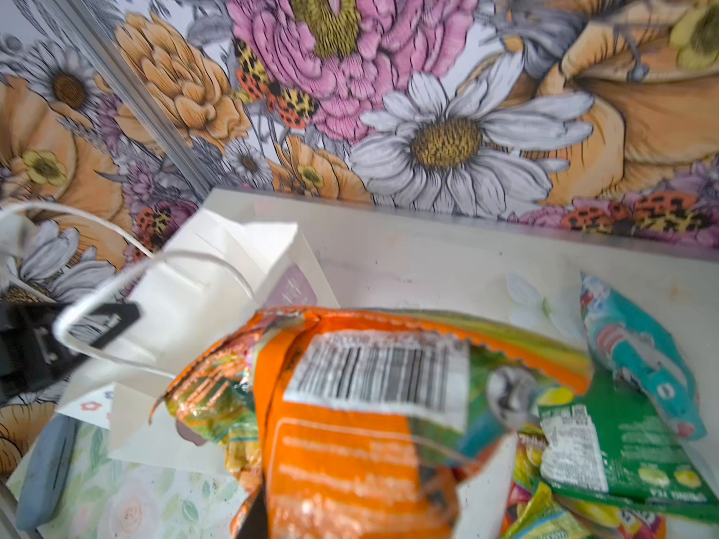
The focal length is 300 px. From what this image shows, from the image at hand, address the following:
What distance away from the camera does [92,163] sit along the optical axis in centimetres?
57.9

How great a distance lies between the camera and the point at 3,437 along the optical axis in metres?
0.504

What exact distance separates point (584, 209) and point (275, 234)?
46.3 centimetres

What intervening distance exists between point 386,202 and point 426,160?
0.442 ft

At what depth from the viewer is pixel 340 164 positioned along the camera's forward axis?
0.590 m

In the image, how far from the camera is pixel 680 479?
274mm

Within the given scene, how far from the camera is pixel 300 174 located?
2.161 ft

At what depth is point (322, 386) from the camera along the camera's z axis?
0.209 feet

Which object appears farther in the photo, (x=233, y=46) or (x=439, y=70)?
(x=233, y=46)

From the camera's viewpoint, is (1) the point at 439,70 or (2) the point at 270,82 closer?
(1) the point at 439,70

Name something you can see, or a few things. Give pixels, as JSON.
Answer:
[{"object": "packet", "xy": [352, 420]}]

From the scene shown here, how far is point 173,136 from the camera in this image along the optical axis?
27.51 inches

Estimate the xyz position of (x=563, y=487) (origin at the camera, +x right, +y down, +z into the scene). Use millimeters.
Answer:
(200, 202, 309)

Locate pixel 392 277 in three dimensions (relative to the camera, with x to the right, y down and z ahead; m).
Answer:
(0.053, 0.016, 0.526)

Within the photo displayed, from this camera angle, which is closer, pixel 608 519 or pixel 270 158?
pixel 608 519

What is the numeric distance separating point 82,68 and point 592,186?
882 millimetres

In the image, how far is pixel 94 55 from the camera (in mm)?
553

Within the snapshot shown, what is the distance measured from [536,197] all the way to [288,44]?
0.425 meters
